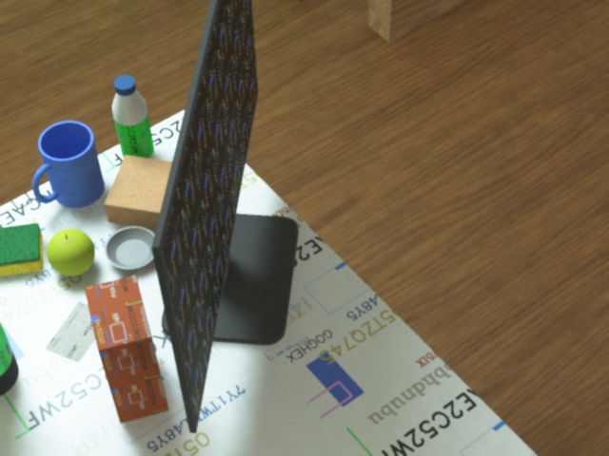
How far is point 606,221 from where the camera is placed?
7.865 ft

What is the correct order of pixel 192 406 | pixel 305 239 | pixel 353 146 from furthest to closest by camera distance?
1. pixel 353 146
2. pixel 305 239
3. pixel 192 406

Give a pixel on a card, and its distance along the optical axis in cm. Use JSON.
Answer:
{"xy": [73, 334], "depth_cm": 148.3}

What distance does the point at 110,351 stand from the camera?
50.06 inches

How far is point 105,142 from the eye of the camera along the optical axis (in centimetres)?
257.5

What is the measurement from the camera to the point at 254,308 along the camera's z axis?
1494mm

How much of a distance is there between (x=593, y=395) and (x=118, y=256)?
1.040m

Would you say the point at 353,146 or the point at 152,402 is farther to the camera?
the point at 353,146

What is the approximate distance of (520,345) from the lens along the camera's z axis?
2201mm

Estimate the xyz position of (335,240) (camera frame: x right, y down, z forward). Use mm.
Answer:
(67, 28, 2378)

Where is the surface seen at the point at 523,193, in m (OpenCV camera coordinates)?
(0.491, -0.078, 2.453)

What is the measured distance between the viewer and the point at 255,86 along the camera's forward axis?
63.59 inches

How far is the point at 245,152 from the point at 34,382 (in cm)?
43.0

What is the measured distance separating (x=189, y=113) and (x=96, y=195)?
1.760 feet

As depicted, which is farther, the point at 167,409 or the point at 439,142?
the point at 439,142

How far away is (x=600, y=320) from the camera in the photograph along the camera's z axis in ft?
7.332

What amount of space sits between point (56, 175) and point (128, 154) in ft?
0.412

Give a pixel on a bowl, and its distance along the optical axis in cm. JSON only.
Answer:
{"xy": [129, 247], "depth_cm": 157.2}

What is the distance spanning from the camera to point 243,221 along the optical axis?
5.217 feet
